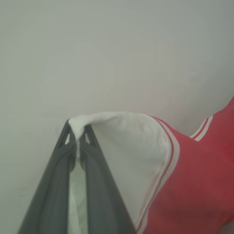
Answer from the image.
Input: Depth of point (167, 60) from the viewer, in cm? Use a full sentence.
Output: The camera sees point (167, 60) at a depth of 32.4 cm.
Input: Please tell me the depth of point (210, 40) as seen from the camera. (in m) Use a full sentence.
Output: Looking through the camera, point (210, 40) is about 0.344 m away.
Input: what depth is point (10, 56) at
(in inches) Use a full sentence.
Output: In camera coordinates, point (10, 56) has a depth of 8.9 in.
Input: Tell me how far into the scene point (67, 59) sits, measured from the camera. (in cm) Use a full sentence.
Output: Relative to the camera, point (67, 59) sits at a depth of 26.0 cm.
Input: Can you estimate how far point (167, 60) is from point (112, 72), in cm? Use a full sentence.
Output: The distance from point (112, 72) to point (167, 60) is 11.0 cm.
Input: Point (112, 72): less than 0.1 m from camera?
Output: No
